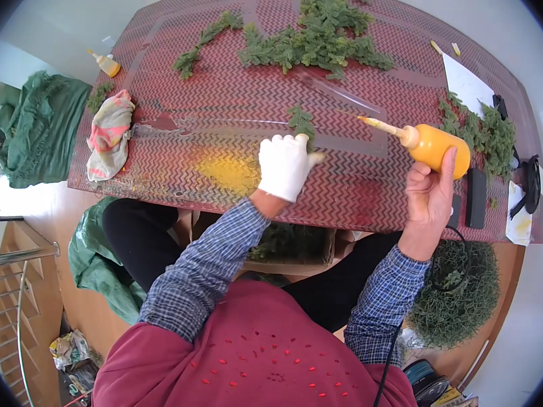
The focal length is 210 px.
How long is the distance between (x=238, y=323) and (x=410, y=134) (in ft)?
1.180

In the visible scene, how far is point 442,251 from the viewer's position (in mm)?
674

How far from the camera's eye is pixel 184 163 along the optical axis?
44.3 cm

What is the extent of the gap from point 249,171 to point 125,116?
1.290ft

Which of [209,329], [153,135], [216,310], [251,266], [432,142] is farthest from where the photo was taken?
[251,266]

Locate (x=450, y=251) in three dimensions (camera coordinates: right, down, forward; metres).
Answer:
(0.780, 0.208, 0.648)

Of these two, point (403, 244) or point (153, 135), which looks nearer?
point (403, 244)

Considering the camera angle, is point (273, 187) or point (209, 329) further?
point (273, 187)

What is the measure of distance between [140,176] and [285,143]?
0.375 m

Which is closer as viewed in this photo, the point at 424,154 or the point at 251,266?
the point at 424,154

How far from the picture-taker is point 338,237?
72.0 centimetres

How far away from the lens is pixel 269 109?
0.428m

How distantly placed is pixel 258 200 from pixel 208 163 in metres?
0.174

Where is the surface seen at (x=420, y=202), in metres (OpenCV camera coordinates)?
(0.204, -0.001, 0.235)

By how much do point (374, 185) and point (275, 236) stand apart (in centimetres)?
34.2

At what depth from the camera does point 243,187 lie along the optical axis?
0.426 meters

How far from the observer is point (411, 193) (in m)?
0.251

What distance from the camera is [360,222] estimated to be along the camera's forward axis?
40.1 cm

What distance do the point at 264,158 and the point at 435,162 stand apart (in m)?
0.268

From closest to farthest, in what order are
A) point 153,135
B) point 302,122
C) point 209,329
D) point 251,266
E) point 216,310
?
point 209,329 → point 216,310 → point 302,122 → point 153,135 → point 251,266

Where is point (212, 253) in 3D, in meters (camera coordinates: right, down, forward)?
(-0.090, 0.076, 0.302)

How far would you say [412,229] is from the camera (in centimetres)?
24.1

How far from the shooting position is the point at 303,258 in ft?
2.083
